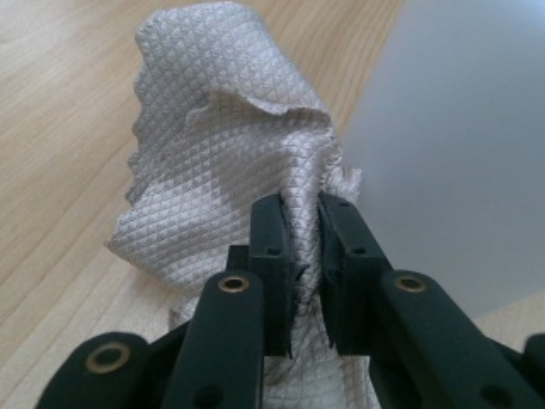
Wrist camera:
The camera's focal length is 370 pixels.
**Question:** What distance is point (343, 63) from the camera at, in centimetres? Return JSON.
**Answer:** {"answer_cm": 22.6}

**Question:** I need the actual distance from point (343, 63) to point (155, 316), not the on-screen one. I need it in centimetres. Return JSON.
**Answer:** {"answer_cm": 17.8}

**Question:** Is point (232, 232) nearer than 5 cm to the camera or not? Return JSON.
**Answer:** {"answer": false}

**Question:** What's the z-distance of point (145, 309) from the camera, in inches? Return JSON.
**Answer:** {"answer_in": 5.5}

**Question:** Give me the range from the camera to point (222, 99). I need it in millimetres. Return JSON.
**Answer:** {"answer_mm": 94}

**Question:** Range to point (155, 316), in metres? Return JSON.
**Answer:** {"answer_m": 0.140}

